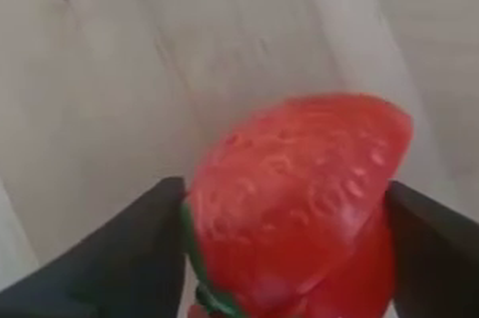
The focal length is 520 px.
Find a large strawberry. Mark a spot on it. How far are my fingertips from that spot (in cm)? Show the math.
Where the fingertips would meet: at (279, 218), depth ~ 10.9 cm
Large strawberry: at (290, 237), depth ~ 8.3 cm
Ahead = object depth - fingertip depth = 8.3 - 10.9 = -2.6 cm
Right of the fingertips ~ -0.1 cm
Down from the fingertips ~ -0.1 cm
Total distance = sqrt(ahead**2 + right**2 + down**2) = sqrt((-2.6)**2 + (-0.1)**2 + (-0.1)**2) = 2.6 cm
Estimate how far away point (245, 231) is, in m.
0.084
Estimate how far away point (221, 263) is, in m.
0.084
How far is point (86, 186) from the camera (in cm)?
11.0
